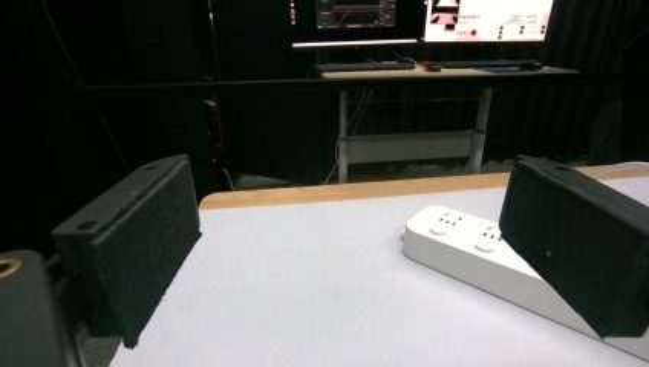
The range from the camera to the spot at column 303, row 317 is 0.259 m.
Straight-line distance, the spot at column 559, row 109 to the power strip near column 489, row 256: 2.936 m.
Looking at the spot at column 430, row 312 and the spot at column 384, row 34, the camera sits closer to the spot at column 430, row 312.
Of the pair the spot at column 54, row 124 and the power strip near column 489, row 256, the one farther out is the spot at column 54, row 124.
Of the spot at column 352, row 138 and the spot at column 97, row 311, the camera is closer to the spot at column 97, row 311.
